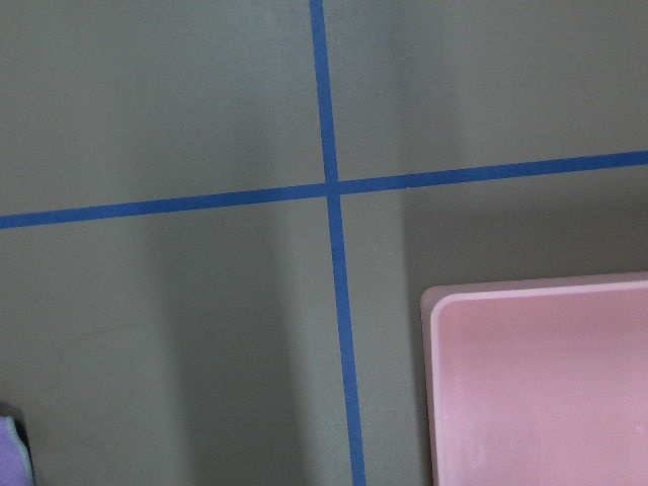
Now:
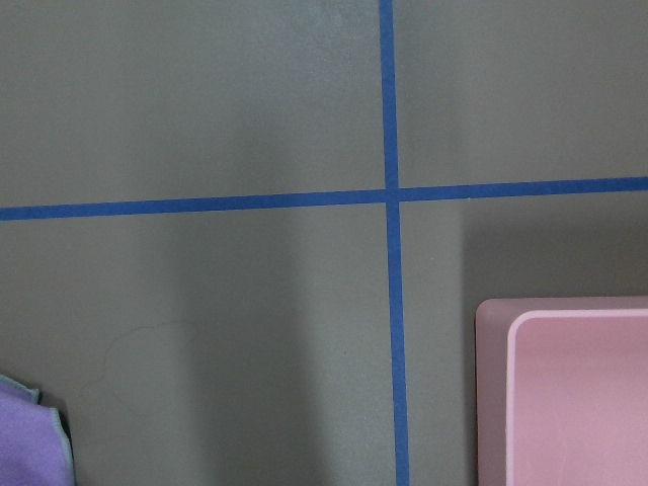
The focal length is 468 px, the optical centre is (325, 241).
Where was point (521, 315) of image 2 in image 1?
[441, 300]
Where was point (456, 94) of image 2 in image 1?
[389, 85]
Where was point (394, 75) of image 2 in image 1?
[328, 69]
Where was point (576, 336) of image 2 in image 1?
[521, 319]
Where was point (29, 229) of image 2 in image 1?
out of view
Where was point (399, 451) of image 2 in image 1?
[353, 442]
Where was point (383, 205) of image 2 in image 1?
[324, 198]
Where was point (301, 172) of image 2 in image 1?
[241, 170]
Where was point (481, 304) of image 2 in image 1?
[424, 292]
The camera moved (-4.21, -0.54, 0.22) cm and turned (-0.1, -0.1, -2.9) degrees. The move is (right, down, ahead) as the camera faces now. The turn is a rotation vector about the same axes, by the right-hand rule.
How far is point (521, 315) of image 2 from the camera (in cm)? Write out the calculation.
Same point in image 1: (441, 300)
Lens distortion: small
With the camera's turn undone = (441, 300) rotated by (0.1, 0.1, 2.9) degrees = (439, 305)
Disparity in x = 439 - 521 = -82 px
Pixels from centre = 439 - 325 = 114 px
Depth = (focal length * move right - pixels from centre * move ahead) / disparity = (468 * (-4.21) - 114 * 0.22) / (-82) = (-1970.28 - 25.08) / (-82) = -1995.36 / (-82) = 24.3 cm
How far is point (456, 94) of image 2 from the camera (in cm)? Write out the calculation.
Same point in image 1: (389, 85)
Lens distortion: small
With the camera's turn undone = (389, 85) rotated by (0.1, 0.1, 2.9) degrees = (398, 88)
Disparity in x = 398 - 456 = -58 px
Pixels from centre = 398 - 325 = 73 px
Depth = (focal length * move right - pixels from centre * move ahead) / disparity = (468 * (-4.21) - 73 * 0.22) / (-58) = (-1970.28 - 16.06) / (-58) = -1986.34 / (-58) = 34.2 cm
